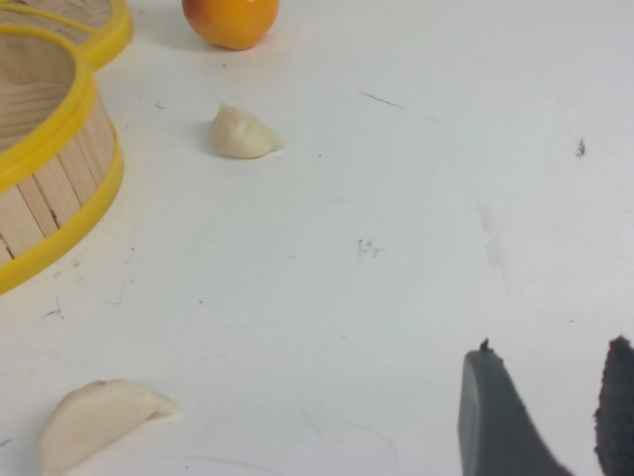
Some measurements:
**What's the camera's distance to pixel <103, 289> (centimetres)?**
31.0

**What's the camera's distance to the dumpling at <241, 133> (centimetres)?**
37.9

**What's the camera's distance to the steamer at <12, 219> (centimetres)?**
30.1

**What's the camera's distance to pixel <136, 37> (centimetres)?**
53.8

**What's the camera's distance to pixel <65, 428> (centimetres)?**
22.6

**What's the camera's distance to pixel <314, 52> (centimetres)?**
48.8

